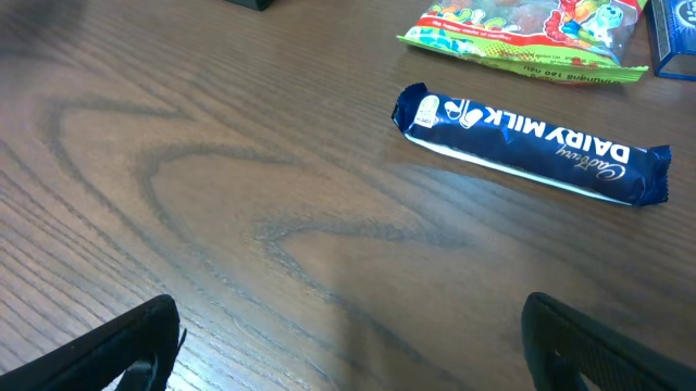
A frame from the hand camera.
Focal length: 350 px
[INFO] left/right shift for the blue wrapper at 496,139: Right 3.2 inches
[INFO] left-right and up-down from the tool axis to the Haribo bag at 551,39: Right 5.1 inches; up 2.7 inches
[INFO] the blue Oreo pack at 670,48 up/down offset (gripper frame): Up 2.5 inches
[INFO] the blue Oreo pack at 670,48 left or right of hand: Right
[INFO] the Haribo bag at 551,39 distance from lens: 8.6 inches
